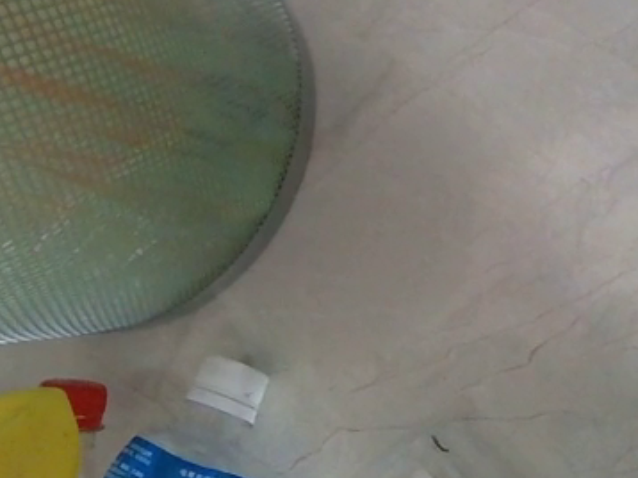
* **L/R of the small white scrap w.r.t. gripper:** Left
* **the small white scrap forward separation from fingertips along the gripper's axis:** 15.7 centimeters
